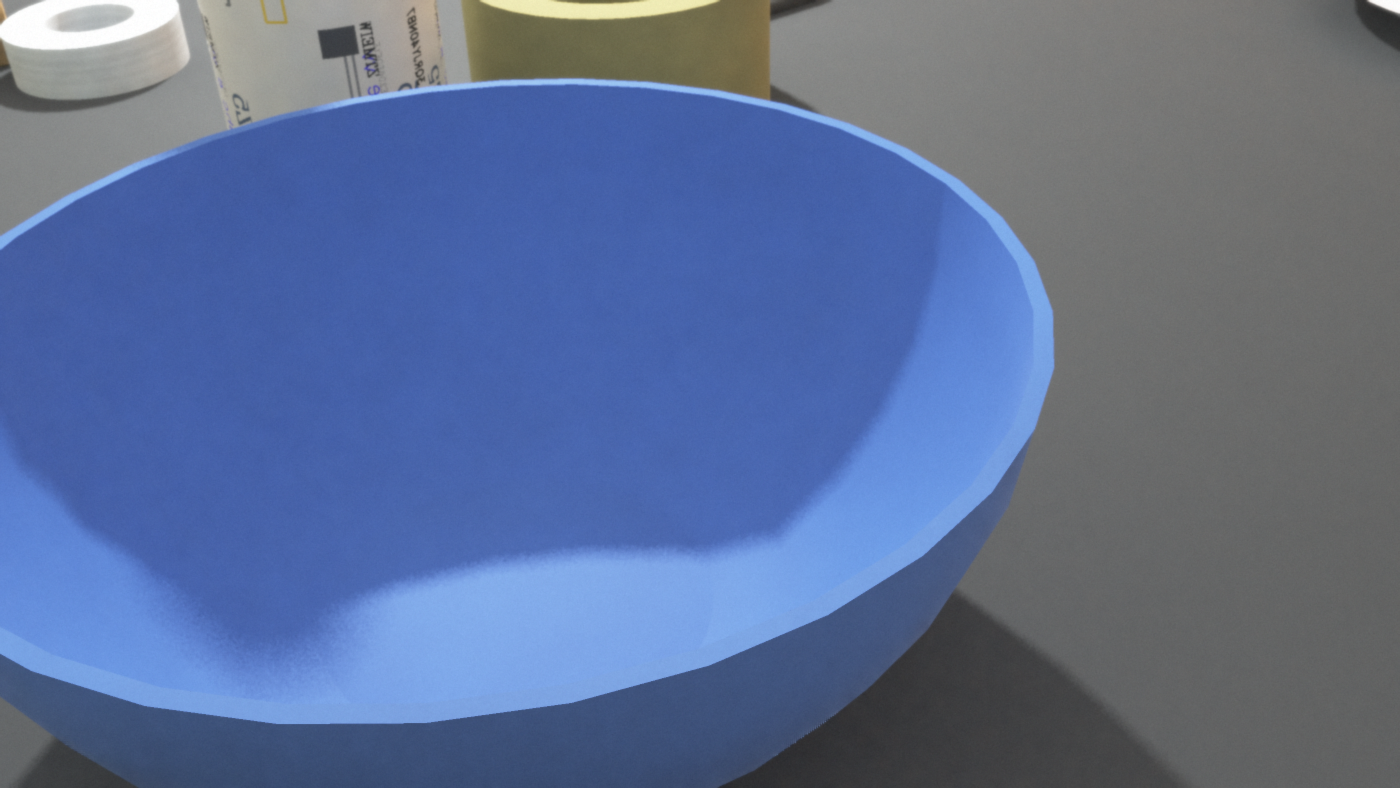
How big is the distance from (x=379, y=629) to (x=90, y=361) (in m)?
0.077

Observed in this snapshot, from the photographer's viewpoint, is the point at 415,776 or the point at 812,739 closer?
the point at 415,776

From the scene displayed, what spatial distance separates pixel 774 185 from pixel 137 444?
0.460 ft

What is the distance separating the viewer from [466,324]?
0.319 m

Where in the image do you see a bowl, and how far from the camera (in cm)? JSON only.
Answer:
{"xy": [498, 438], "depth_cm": 31.2}

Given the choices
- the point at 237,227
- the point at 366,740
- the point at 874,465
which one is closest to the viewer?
the point at 366,740

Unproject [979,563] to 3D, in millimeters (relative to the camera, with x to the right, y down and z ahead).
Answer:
(57, 34, 284)

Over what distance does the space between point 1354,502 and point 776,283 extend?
0.131m

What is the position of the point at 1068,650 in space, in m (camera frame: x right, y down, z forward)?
(0.069, 0.048, 0.263)

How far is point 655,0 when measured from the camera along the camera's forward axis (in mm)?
427

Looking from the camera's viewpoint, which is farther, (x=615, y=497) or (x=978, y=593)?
(x=615, y=497)

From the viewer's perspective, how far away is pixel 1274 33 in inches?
20.50

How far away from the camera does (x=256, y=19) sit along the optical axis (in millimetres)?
383

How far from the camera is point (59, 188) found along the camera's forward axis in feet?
1.448

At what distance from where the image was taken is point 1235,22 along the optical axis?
53.1 cm

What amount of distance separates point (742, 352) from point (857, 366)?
0.101 feet

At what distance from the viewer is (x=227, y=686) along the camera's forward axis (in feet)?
0.814

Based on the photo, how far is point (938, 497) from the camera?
0.809ft
